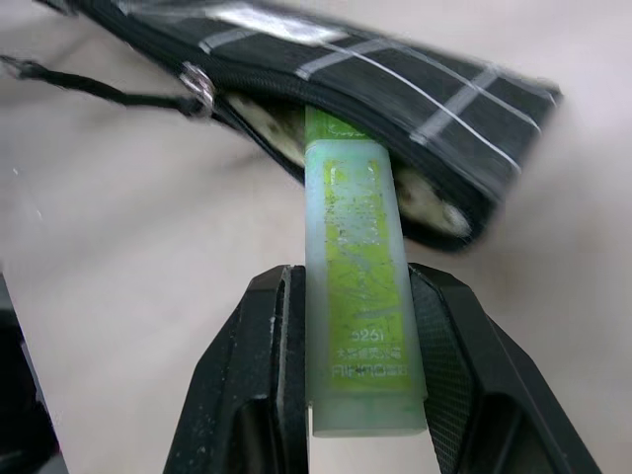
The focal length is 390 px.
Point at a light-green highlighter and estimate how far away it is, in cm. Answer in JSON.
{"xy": [351, 197], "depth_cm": 10.4}
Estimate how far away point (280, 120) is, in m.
0.145
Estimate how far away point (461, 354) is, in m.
0.062
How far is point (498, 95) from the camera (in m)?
0.163
